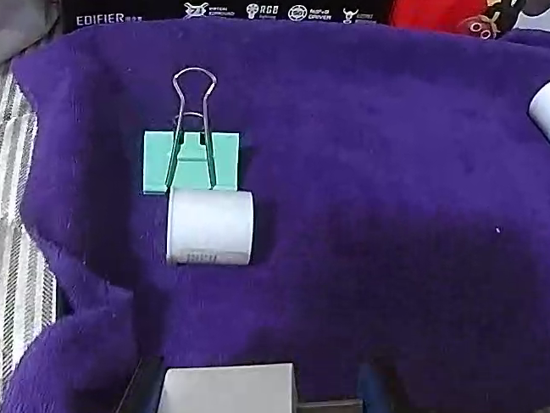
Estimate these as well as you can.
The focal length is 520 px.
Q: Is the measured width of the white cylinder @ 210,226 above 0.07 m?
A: No.
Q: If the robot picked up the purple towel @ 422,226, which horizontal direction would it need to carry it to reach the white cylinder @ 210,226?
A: Left.
